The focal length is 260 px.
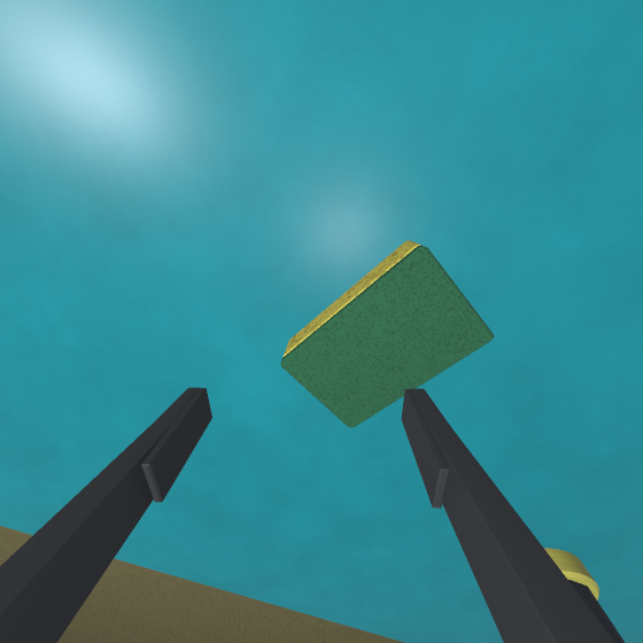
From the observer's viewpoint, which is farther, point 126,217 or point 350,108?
point 126,217

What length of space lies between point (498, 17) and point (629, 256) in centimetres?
13.9

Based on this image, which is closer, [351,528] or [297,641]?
[351,528]

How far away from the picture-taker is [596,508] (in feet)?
0.738

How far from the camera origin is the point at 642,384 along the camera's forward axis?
0.176 meters

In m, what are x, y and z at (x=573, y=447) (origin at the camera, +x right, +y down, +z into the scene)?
(0.194, 0.097, 0.201)

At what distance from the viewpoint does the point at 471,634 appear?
0.324 metres

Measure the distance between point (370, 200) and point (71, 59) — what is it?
16.1 cm

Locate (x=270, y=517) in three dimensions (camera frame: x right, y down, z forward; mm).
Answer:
(-50, 192, 257)

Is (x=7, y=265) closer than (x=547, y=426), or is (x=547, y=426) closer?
(x=7, y=265)

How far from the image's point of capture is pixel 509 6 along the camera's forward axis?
0.111m

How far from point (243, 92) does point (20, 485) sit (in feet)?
1.319

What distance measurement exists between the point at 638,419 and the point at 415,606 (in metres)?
0.312

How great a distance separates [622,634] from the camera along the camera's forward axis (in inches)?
11.92

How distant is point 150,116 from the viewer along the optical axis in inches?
5.27

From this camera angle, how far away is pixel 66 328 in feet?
0.611

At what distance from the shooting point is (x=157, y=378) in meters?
0.199
